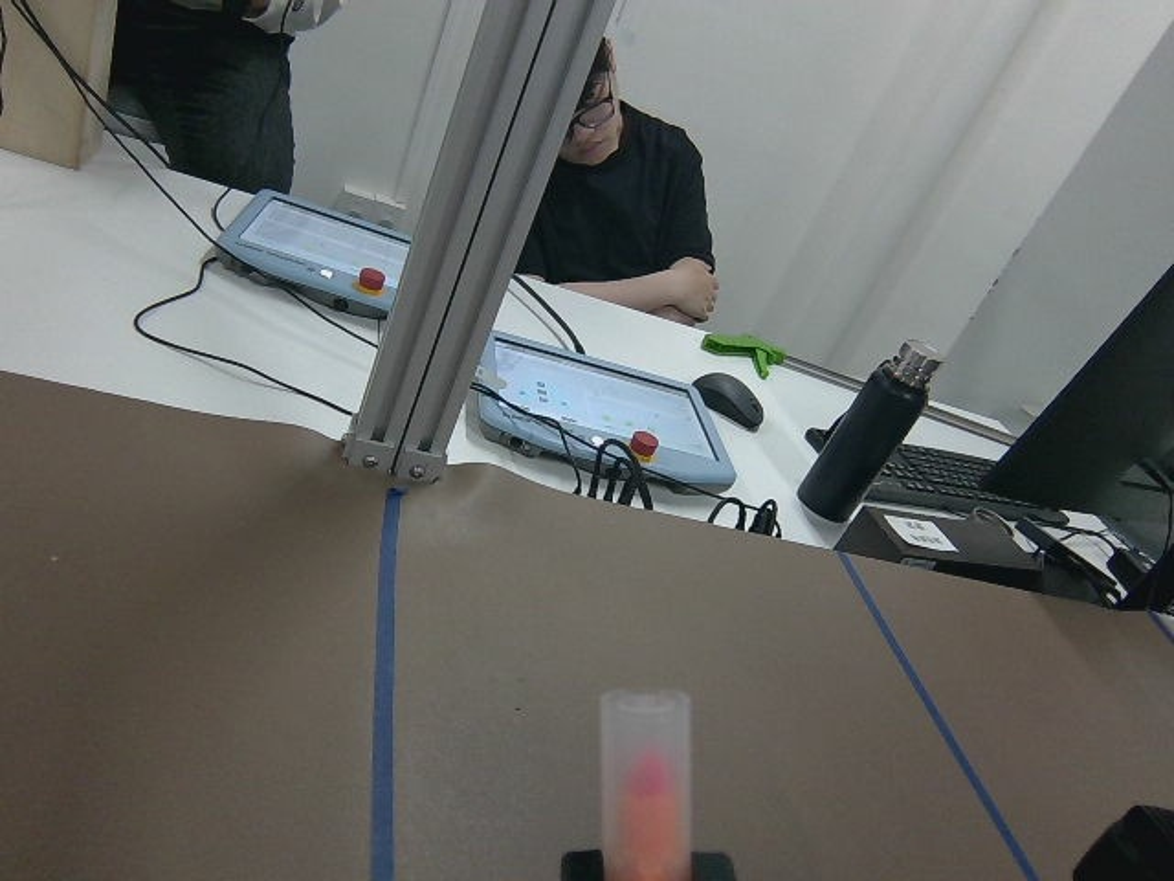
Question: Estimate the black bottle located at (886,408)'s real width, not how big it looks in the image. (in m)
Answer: 0.068m

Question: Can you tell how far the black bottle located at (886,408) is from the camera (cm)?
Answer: 95.7cm

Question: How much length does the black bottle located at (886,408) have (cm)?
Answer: 23.2cm

